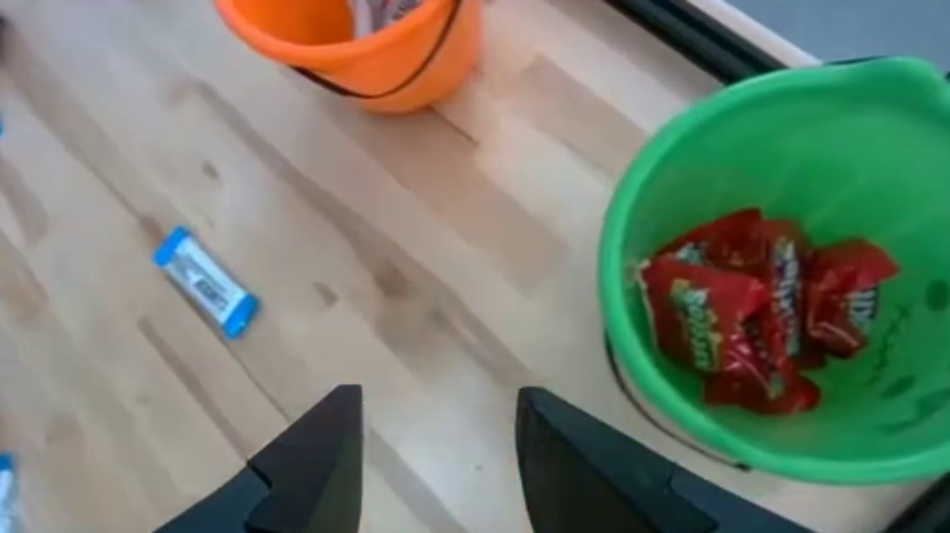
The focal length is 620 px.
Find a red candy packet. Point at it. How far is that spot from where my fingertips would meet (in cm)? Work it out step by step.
Where the fingertips would meet: pixel (456, 420), depth: about 10.9 cm
Red candy packet: pixel (853, 265), depth: about 29.6 cm
Forward = object depth - fingertip depth = 29.6 - 10.9 = 18.7 cm
Right of the fingertips: about 21.0 cm
Down from the fingertips: about -4.2 cm
Total distance = sqrt(forward^2 + right^2 + down^2) = sqrt(18.7^2 + 21.0^2 + (-4.2)^2) = 28.4 cm
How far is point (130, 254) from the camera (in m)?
0.498
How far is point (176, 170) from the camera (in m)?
0.498
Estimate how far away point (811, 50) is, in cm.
39.4
